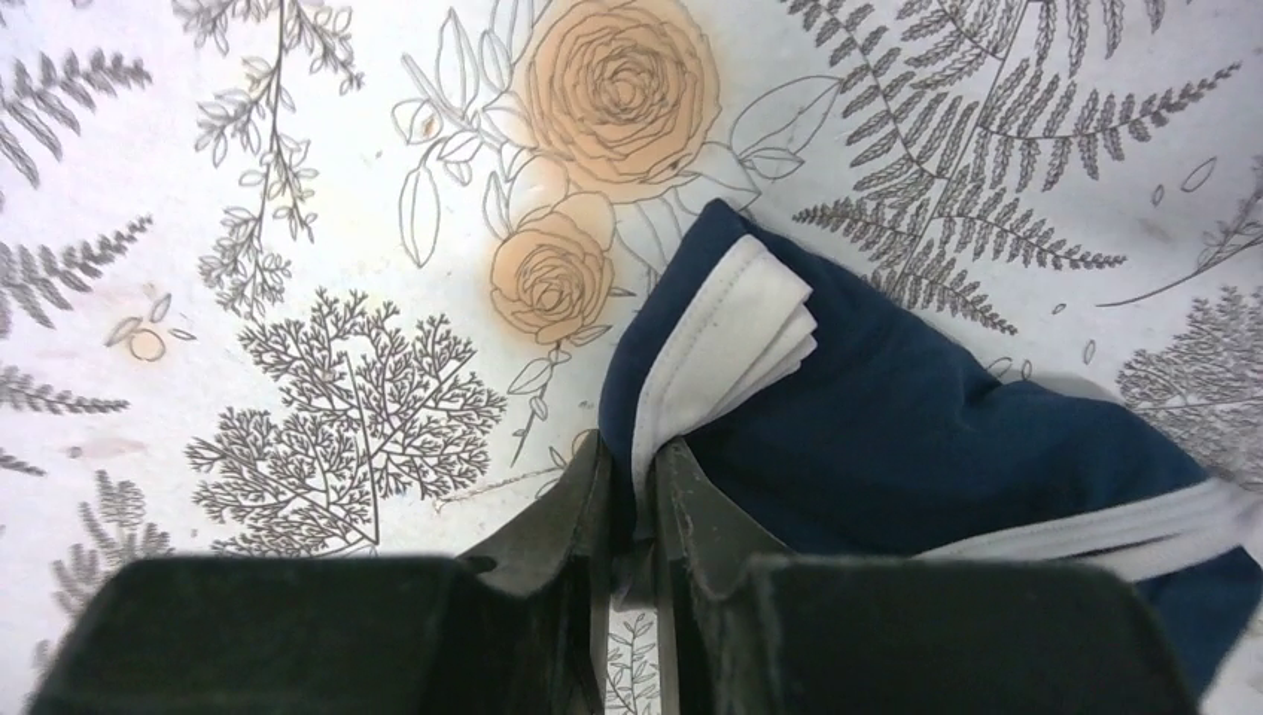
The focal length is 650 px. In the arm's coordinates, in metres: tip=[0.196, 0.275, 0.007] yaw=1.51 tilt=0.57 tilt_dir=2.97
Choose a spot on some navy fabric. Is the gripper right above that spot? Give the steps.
Navy fabric: at (888, 458)
Where the gripper would land: (632, 435)
Offset right in the picture ~ 0.058 m
Offset up in the picture ~ -0.002 m
Picture right, in the arm's axes = (cos(yaw), sin(yaw)) = (cos(1.51), sin(1.51)) = (0.061, 0.998)
Picture up, in the arm's axes = (-sin(yaw), cos(yaw)) = (-0.998, 0.061)
Move = offset right * picture right + offset up * picture up = 0.058 * (0.061, 0.998) + (-0.002) * (-0.998, 0.061) = (0.006, 0.058) m
New position = tip + move = (0.196, 0.275) + (0.006, 0.058) = (0.202, 0.333) m
Distance to move = sqrt(0.006**2 + 0.058**2) = 0.058 m
Lined up (within 0.02 m)? 0.058 >= 0.02, so no
